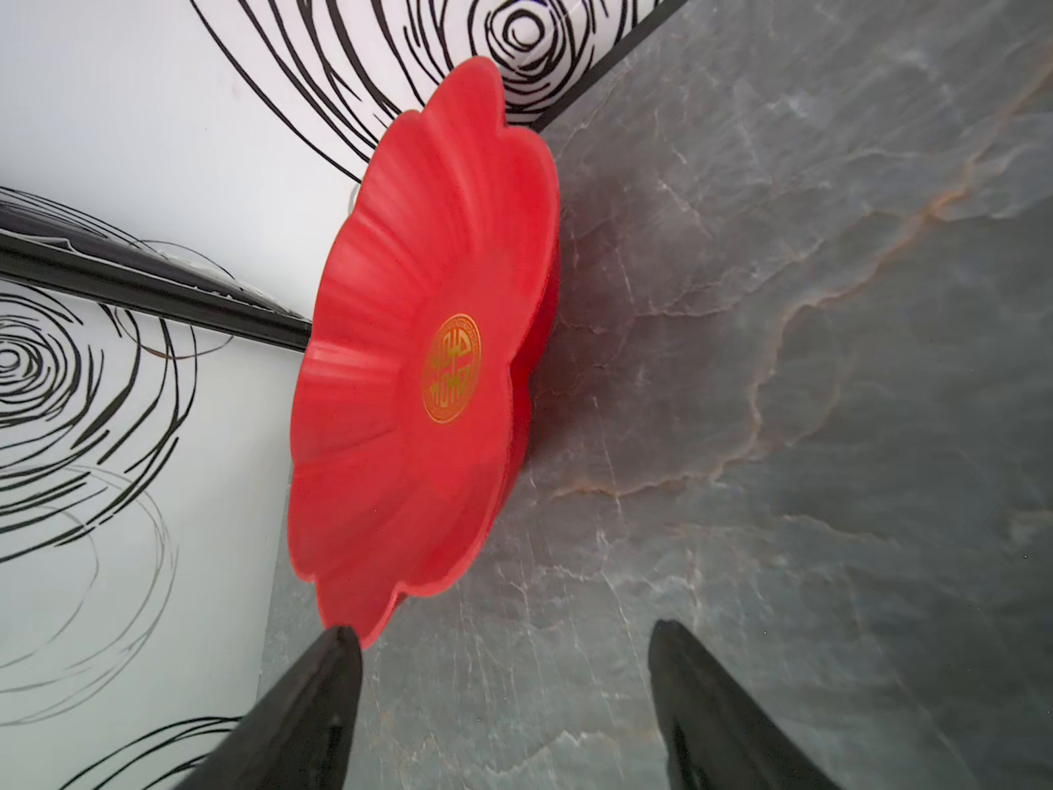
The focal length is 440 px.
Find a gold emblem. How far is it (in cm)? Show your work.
Pixel: (453, 366)
Endpoints: (438, 422), (465, 314)
Apparent size = sqrt((465 - 438)**2 + (422 - 314)**2) = 111 px
True size ~ 6.0 cm
Depth = focal length * true size / apparent size = 440 * 6.0 / 111 = 23.8 cm
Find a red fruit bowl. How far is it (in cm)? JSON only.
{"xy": [435, 305], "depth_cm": 28.2}
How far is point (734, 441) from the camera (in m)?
0.13
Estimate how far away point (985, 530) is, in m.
0.09
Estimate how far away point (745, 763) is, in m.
0.06
